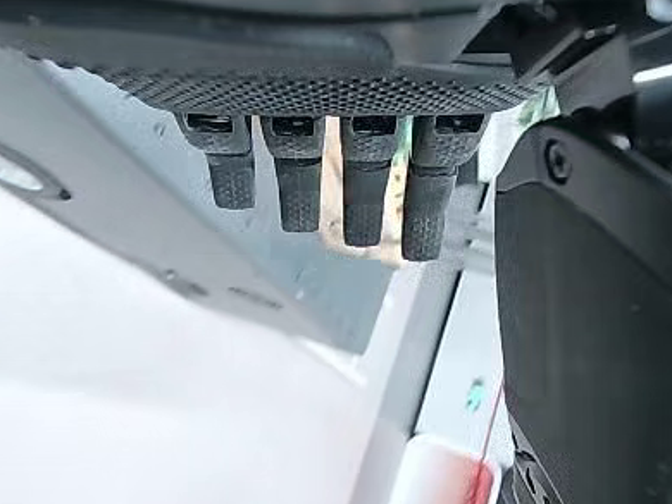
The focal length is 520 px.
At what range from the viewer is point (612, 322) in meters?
0.074

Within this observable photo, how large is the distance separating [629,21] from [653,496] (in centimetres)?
6.5

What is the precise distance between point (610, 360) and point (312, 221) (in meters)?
0.097

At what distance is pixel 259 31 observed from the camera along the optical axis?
0.061m

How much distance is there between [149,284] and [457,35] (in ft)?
3.438

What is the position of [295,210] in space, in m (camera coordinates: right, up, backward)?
(-0.012, 0.012, -0.153)

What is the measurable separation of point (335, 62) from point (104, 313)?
38.58 inches

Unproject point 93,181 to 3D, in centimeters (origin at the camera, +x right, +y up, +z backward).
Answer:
(-26.4, 7.6, -56.9)

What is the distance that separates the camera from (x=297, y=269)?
73.6 centimetres

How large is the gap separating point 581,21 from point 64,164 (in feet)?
1.913

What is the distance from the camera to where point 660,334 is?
0.068 metres

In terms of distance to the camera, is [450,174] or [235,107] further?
[450,174]

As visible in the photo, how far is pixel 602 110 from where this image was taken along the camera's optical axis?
0.071 m

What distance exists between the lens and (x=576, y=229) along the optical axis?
0.251 feet

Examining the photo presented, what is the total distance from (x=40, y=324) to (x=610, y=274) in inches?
35.98

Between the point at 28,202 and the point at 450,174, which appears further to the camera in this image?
the point at 28,202

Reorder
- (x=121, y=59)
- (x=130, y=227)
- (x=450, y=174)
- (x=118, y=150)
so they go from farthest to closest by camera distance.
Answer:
(x=130, y=227) → (x=118, y=150) → (x=450, y=174) → (x=121, y=59)

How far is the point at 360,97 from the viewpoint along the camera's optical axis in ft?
0.271

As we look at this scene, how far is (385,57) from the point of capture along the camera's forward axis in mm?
65

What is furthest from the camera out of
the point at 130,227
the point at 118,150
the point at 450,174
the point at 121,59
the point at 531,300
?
the point at 130,227

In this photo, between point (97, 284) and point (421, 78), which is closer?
point (421, 78)

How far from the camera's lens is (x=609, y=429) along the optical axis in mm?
80

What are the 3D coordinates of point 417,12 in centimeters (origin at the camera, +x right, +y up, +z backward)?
(0.9, 2.6, -5.8)
